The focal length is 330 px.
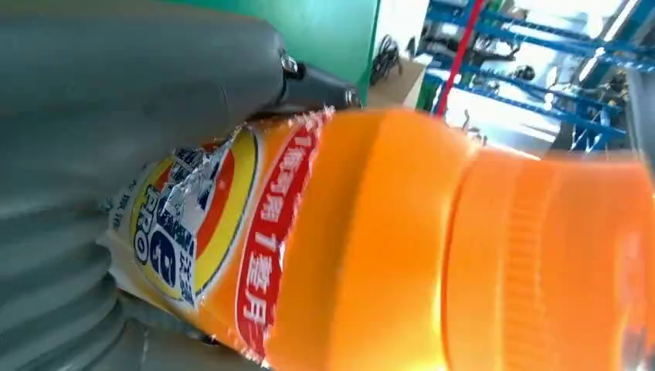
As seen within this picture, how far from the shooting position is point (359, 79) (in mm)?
855

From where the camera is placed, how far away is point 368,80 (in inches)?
35.39

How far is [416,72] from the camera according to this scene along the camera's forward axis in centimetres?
96.6

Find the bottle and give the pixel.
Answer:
[401,246]
